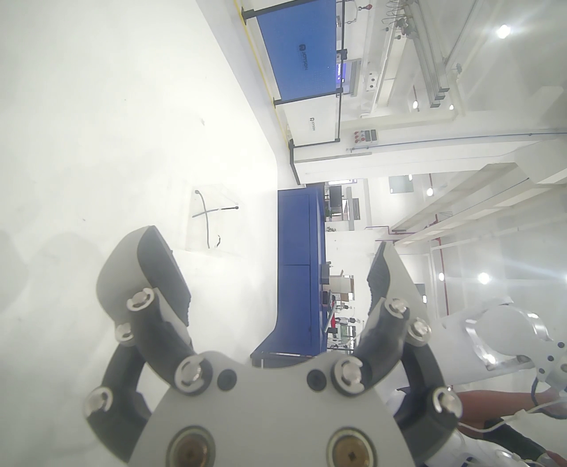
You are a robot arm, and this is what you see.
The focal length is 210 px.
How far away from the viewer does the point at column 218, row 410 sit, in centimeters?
5.2 cm
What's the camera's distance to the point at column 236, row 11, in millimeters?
2151 mm
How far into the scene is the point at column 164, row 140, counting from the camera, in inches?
9.6 in
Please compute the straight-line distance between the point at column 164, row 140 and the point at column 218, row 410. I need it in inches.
10.7 in
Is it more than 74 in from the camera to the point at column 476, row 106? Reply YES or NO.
YES
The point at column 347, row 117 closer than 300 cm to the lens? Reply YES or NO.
NO
